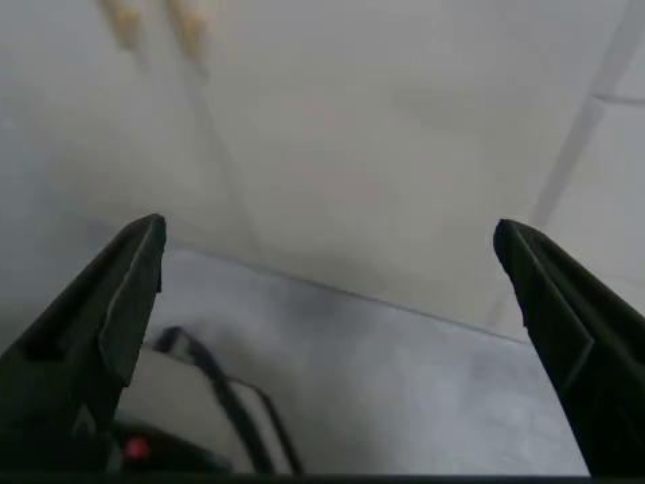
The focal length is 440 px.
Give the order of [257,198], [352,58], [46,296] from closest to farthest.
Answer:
[352,58] → [257,198] → [46,296]

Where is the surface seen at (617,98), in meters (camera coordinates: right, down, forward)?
(0.197, -0.096, 0.303)

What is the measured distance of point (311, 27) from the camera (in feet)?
1.13

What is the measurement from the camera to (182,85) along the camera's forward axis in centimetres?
45.6

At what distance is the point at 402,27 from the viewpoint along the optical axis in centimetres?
31.6

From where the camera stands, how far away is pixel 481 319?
618mm

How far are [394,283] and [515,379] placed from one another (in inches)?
9.93

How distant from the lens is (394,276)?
0.62m

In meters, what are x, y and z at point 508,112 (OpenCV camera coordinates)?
(0.141, -0.098, 0.341)

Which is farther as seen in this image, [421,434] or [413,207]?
[421,434]

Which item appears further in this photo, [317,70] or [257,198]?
[257,198]

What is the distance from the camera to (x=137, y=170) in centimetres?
64.6

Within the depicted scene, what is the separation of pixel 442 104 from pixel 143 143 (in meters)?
0.40

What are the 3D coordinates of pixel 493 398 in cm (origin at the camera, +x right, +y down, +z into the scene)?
(25.9, 23.8, 68.2)

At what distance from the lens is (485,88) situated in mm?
332

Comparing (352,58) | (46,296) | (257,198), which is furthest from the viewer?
(46,296)

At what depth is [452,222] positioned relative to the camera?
0.47 meters

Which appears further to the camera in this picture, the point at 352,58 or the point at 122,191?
the point at 122,191

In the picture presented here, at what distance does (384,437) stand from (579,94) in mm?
557

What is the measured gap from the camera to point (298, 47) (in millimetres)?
364

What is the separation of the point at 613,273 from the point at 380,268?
262 millimetres

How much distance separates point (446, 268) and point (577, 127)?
248 mm

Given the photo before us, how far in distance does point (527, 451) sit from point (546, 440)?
3.1 cm
